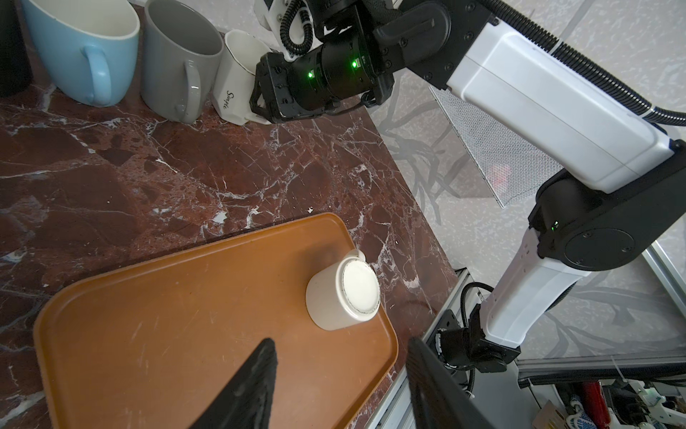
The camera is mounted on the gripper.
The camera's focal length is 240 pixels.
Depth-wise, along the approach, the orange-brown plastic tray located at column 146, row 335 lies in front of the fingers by 10 cm.
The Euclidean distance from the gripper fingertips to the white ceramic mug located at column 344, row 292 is 22 cm.
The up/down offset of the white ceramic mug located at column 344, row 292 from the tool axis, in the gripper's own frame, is 13 cm down.
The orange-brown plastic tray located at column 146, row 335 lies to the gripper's left.
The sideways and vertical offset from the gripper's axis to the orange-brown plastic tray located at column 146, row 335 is 19 cm left and 12 cm down.
